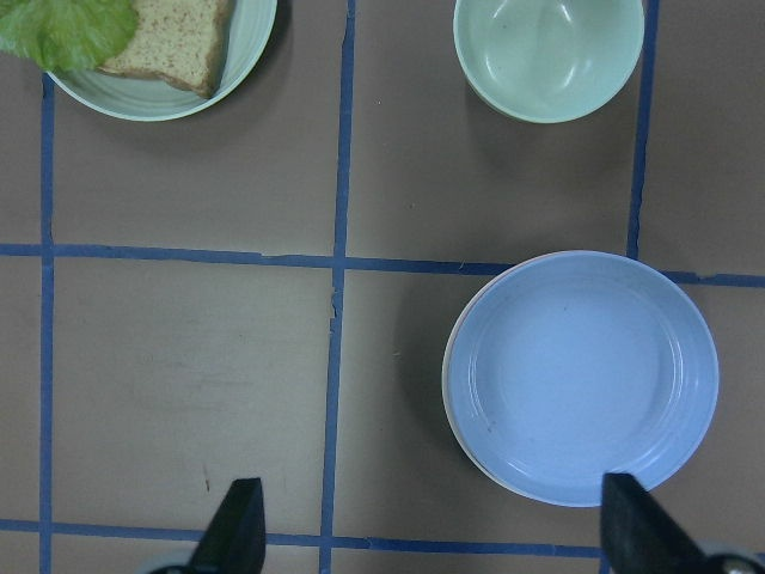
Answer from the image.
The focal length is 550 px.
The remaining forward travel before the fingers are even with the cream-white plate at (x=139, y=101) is 300 millimeters.
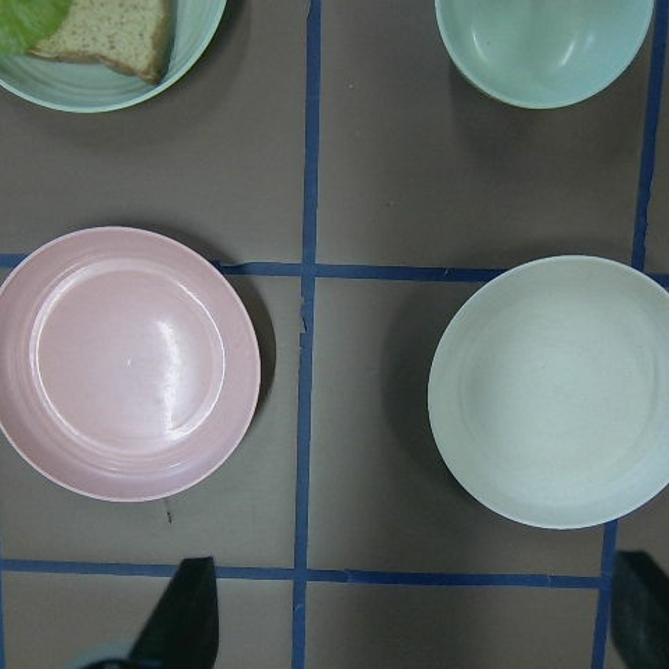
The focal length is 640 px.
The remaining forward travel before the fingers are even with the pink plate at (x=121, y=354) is 334 millimeters.
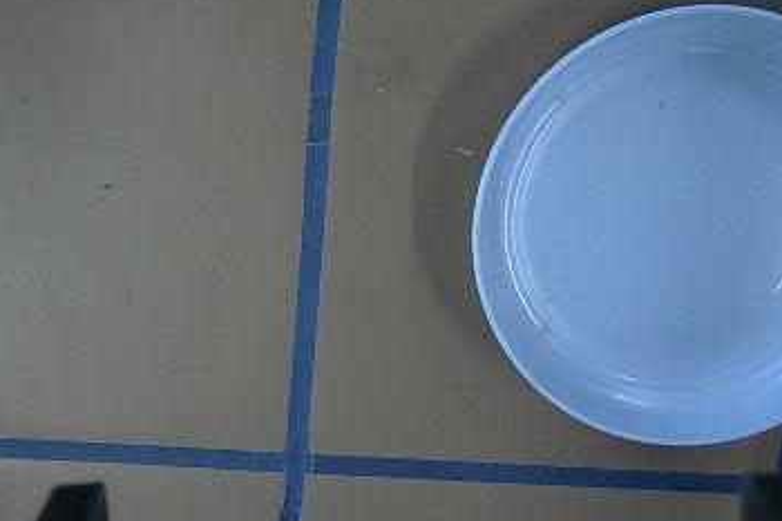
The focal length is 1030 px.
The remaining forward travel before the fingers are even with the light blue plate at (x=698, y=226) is 317 millimeters.
